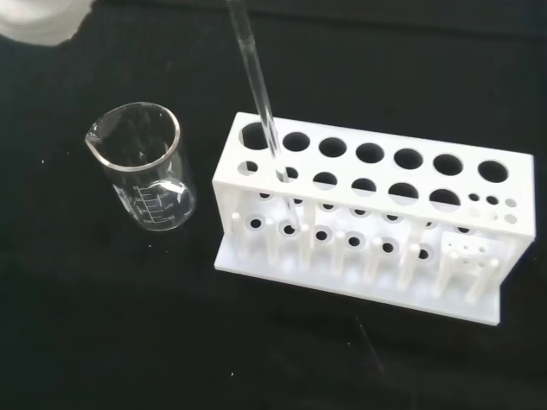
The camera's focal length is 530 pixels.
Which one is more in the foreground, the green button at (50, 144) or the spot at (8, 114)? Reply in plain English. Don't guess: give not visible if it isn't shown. not visible
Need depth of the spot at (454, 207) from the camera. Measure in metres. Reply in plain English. That's 0.378 m.
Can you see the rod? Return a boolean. True
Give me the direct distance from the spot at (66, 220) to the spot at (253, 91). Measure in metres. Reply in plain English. About 0.255 m.
